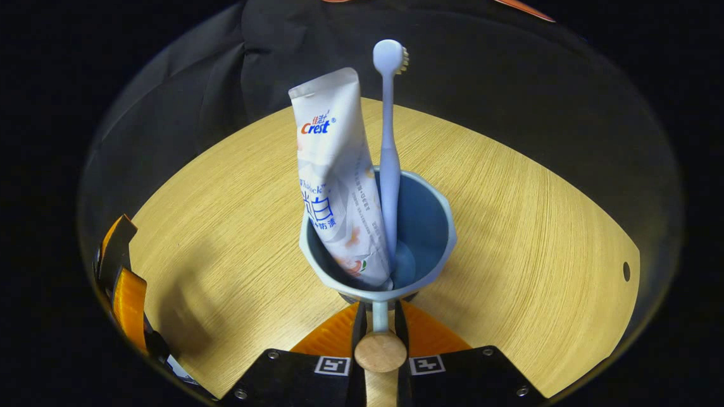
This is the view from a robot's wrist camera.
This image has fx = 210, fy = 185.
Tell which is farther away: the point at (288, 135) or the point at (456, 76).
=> The point at (288, 135)
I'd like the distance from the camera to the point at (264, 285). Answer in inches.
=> 7.6 in
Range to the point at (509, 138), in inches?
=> 12.8 in
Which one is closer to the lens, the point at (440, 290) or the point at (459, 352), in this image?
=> The point at (459, 352)
